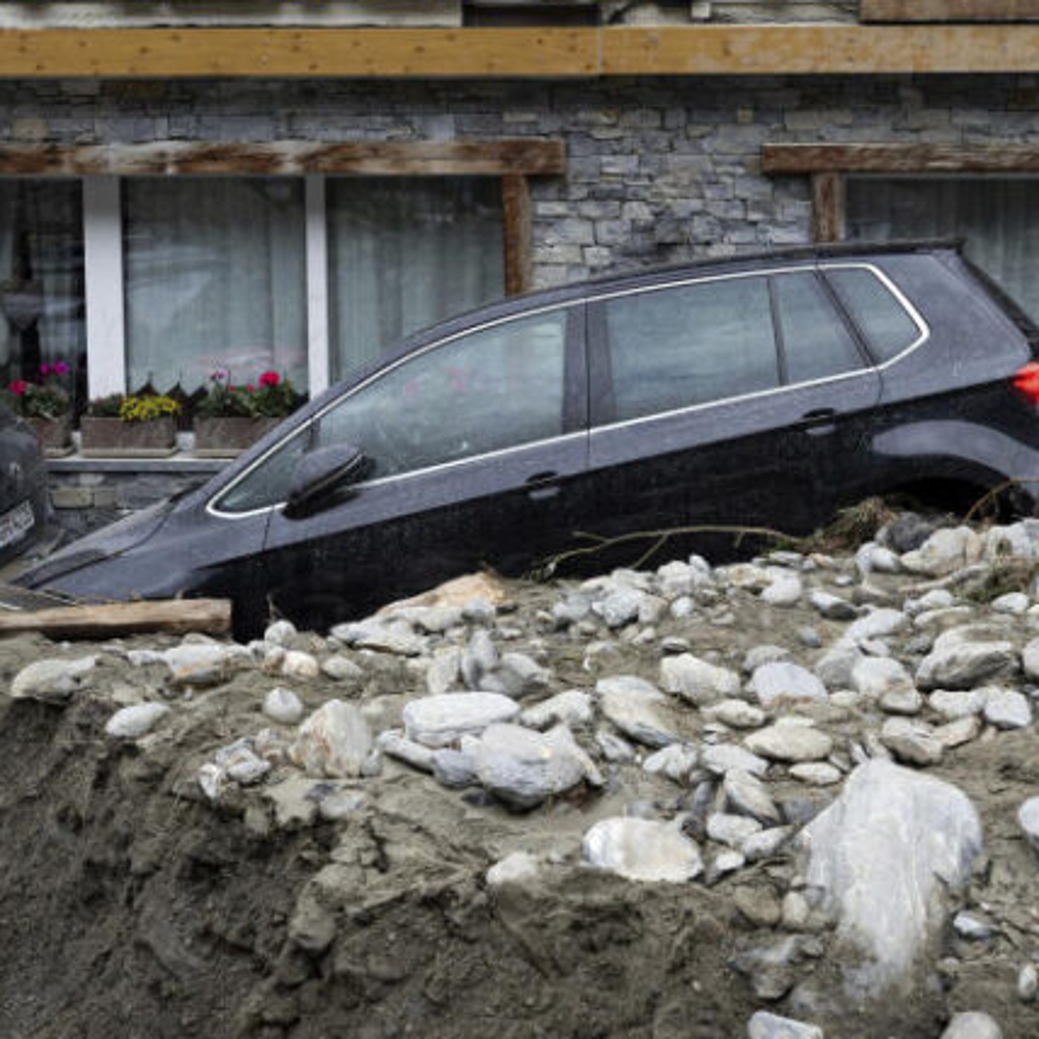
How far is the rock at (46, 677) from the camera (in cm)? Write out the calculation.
Edge pixels: (10, 683), (87, 679)
True span: about 19.6 cm
Apparent span = sqrt((87 - 10)^2 + (683 - 679)^2) = 77 px
Focal length: about 1730 px
Depth = focal length * true span / apparent span = 1730 * 19.6 / 77 = 440.4 cm
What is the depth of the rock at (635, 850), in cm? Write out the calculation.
Edge pixels: (581, 843), (703, 857)
True span: about 23.1 cm
Apparent span = sqrt((703 - 581)^2 + (857 - 843)^2) = 123 px
Depth = focal length * true span / apparent span = 1730 * 23.1 / 123 = 324.9 cm
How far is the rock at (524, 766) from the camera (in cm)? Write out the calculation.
Edge pixels: (467, 766), (593, 766)
True span: about 26.1 cm
Apparent span = 593 - 467 = 126 px
Depth = focal length * true span / apparent span = 1730 * 26.1 / 126 = 358.4 cm
